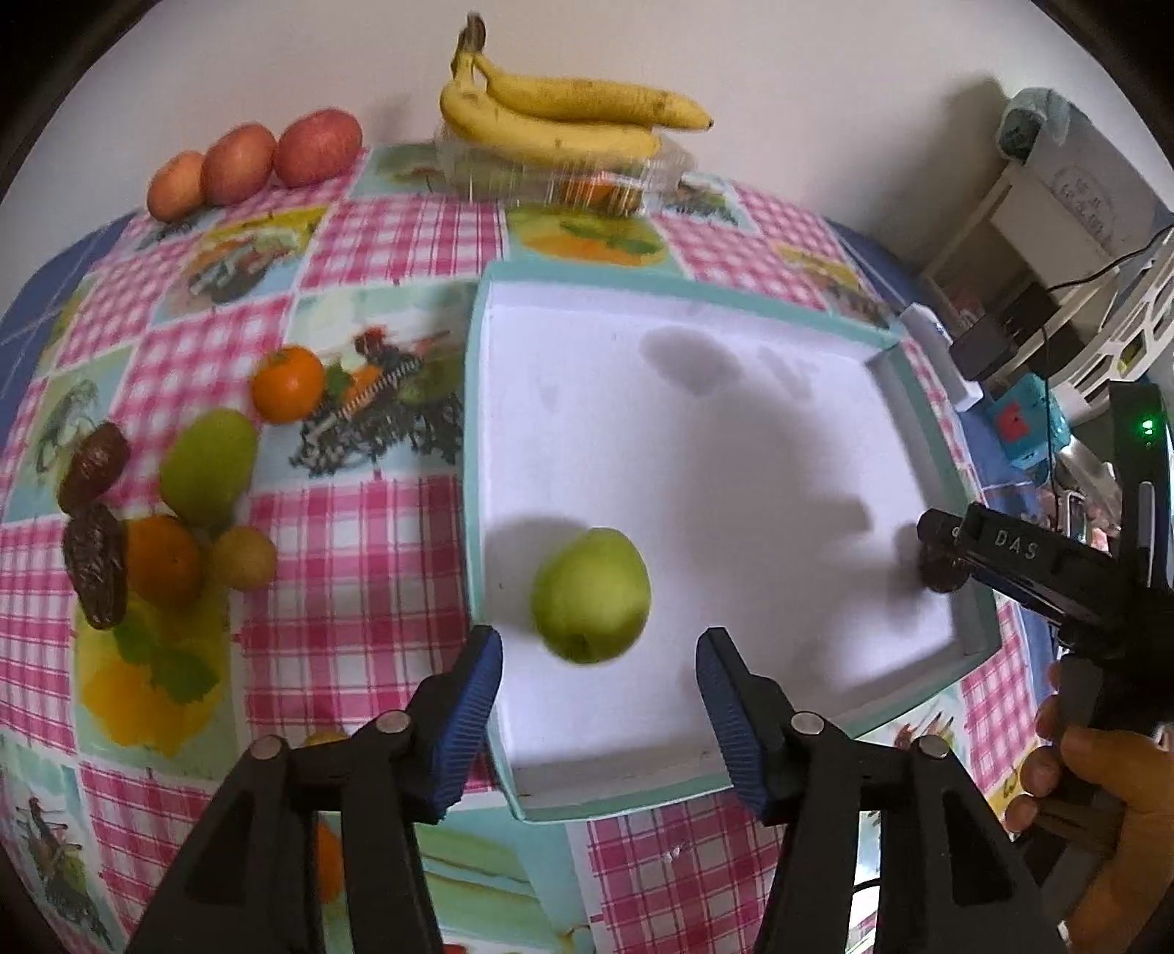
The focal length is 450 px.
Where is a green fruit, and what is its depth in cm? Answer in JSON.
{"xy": [591, 596], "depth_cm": 12.9}
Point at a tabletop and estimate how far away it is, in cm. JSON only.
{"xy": [353, 551], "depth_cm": 15.5}
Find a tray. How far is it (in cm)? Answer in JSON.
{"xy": [771, 309], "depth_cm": 23.7}
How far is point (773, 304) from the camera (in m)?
0.234
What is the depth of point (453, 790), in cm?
7.0
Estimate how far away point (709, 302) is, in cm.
22.9
